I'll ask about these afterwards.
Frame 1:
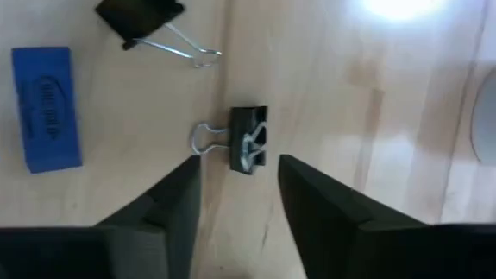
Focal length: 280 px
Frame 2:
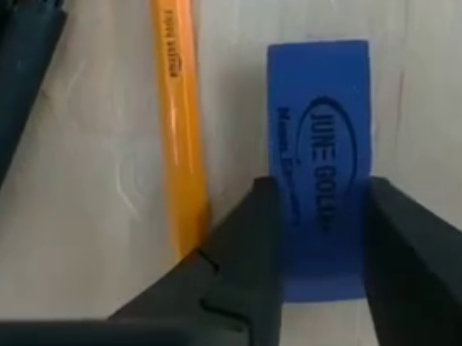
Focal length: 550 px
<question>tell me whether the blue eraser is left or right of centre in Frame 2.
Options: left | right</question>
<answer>right</answer>
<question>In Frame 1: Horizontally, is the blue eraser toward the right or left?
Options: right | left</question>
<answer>left</answer>
